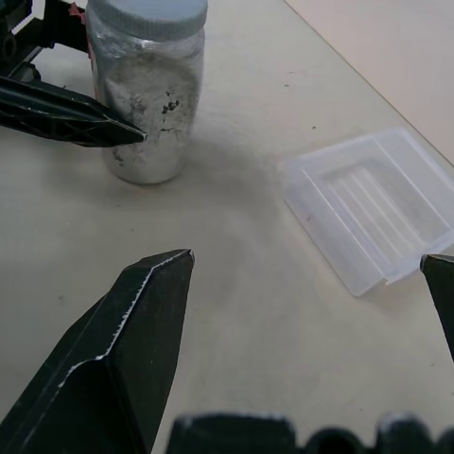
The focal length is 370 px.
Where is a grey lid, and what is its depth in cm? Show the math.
Position in the image: (148, 19)
Edges: (104, 20), (204, 20)
Size in pixels = 204 - 104 = 100 px
True size ≈ 4.2 cm
Depth = focal length × true size / size in pixels = 370 × 4.2 / 100 = 15.5 cm
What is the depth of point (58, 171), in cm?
20.5
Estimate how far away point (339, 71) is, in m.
0.356
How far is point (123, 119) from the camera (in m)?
0.185
